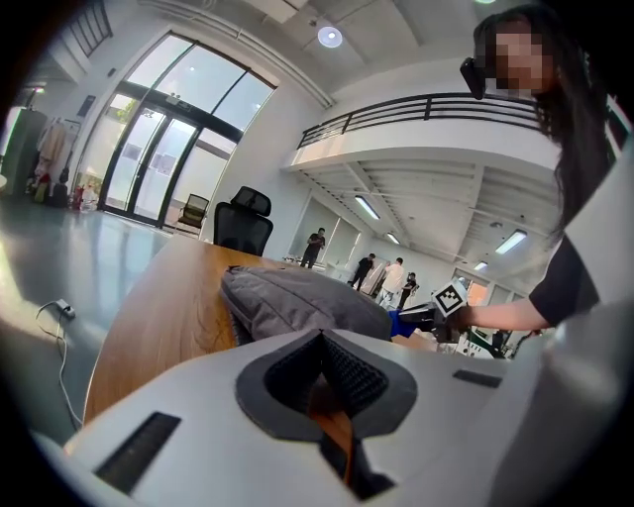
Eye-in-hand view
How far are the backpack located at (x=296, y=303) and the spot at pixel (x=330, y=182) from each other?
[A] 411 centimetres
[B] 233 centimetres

A

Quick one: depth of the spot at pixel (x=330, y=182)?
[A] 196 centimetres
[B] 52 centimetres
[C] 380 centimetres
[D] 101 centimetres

C

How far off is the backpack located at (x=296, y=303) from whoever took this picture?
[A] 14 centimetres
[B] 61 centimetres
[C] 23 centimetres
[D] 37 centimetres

C

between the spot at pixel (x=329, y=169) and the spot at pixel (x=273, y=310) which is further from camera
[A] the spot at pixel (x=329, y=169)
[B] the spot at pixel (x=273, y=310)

A

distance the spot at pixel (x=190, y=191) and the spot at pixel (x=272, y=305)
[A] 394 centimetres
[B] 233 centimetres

A

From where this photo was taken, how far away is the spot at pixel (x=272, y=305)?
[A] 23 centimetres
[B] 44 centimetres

A

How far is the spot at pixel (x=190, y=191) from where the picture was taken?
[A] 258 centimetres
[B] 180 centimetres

A

